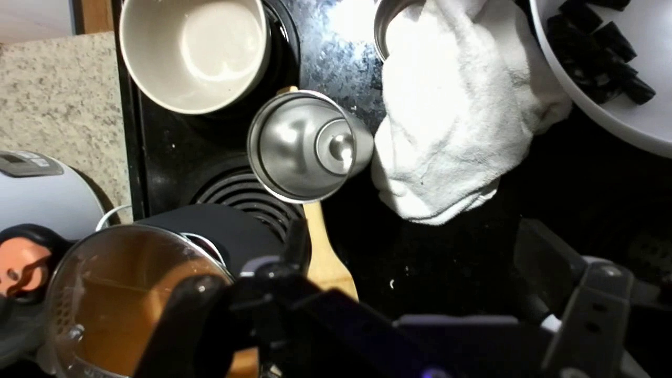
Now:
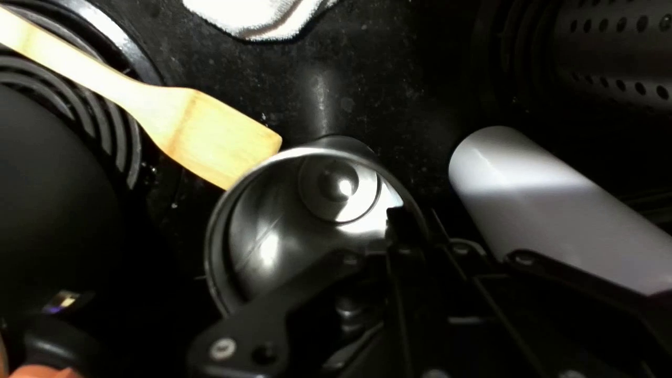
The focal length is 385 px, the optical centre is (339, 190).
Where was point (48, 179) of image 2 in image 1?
hidden
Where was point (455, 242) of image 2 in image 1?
on the gripper
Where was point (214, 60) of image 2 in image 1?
[385, 228]
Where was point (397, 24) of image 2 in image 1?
[509, 229]
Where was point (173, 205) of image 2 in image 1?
hidden
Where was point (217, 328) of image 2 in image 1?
on the gripper
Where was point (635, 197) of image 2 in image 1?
out of view
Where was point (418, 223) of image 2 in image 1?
on the gripper
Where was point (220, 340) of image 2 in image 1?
on the gripper
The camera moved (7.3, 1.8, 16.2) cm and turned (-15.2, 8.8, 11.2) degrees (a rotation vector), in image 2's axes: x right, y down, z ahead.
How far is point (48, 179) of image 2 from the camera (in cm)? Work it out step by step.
In image 1: hidden, so can't triangulate
Depth ≈ 23.9 cm
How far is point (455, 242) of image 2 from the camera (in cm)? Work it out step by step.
In image 1: it moves with the camera, so can't triangulate
Depth ≈ 13.2 cm
